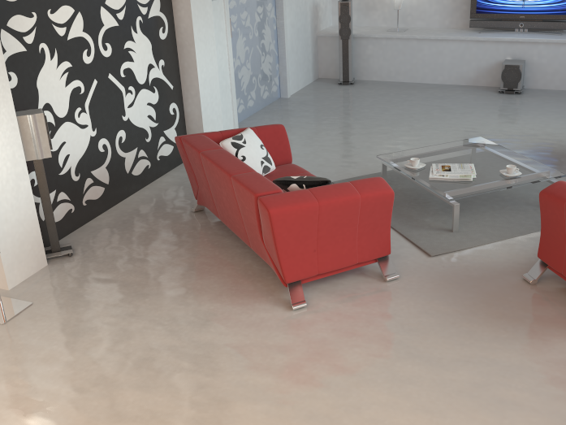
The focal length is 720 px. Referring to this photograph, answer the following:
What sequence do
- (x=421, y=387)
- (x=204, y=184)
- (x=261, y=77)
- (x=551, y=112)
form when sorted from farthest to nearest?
(x=261, y=77), (x=551, y=112), (x=204, y=184), (x=421, y=387)

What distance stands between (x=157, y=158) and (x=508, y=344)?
3.96 meters

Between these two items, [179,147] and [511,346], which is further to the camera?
[179,147]

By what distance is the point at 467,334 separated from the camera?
422cm

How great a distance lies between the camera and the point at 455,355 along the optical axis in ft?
13.2

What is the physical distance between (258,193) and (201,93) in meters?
2.93

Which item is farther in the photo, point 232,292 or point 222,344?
point 232,292

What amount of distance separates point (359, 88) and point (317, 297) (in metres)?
5.65

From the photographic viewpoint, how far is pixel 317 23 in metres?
10.2

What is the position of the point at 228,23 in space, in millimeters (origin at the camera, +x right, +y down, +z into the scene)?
(-585, -2041, 7834)

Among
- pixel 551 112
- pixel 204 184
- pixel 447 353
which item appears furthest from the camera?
pixel 551 112

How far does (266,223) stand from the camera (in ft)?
14.6

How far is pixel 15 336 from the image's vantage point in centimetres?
448

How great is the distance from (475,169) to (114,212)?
3.08 m

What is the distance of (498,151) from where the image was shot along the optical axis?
6.29 meters

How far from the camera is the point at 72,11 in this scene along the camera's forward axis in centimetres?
561

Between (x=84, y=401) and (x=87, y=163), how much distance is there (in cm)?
260

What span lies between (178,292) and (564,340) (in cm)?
246

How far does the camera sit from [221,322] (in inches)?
177

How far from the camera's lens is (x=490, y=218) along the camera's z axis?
5.70 metres

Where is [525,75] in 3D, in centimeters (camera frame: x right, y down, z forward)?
(316, -177, 934)

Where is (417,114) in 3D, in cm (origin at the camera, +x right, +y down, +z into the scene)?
(160, -117, 854)
